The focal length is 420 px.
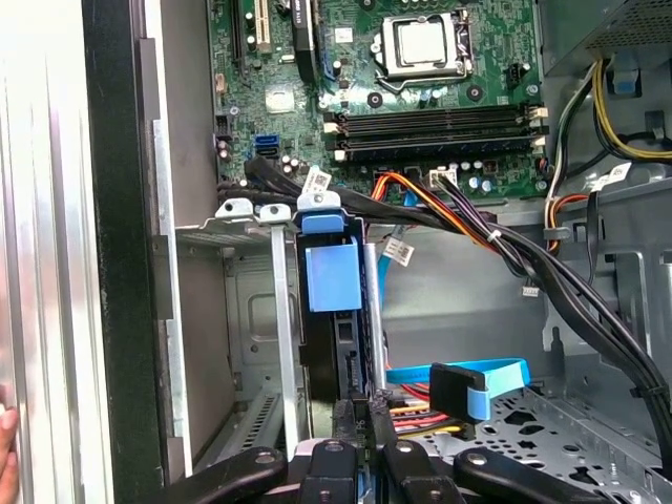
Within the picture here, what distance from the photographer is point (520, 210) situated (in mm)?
315

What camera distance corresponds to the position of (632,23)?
9.93 inches

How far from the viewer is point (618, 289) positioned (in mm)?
311

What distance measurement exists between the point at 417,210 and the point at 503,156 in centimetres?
9.8

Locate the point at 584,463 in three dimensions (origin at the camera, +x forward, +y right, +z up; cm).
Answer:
(20.9, 12.6, -10.5)

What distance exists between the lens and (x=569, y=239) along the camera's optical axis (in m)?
0.277

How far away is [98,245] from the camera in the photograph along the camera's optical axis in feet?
0.493

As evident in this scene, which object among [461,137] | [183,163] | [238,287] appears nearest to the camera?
[183,163]

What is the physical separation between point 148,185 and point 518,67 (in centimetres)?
27.6

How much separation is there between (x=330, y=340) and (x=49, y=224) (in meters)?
0.282

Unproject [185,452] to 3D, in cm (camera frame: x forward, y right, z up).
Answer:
(15.7, -5.7, -7.4)

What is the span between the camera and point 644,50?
0.949 ft

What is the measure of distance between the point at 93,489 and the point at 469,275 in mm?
344

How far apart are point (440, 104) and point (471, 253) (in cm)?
11.6

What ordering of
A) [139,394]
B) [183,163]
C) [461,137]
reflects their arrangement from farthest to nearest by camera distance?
[461,137]
[183,163]
[139,394]

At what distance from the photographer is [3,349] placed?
12.88 inches

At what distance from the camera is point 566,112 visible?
30.3 cm

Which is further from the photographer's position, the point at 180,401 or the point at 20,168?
the point at 20,168

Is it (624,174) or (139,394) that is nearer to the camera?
(139,394)

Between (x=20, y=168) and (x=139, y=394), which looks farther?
(x=20, y=168)

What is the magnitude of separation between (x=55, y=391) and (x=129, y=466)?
0.235 m

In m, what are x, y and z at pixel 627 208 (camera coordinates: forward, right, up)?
(0.228, 0.162, 0.027)

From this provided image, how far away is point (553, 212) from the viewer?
0.942ft
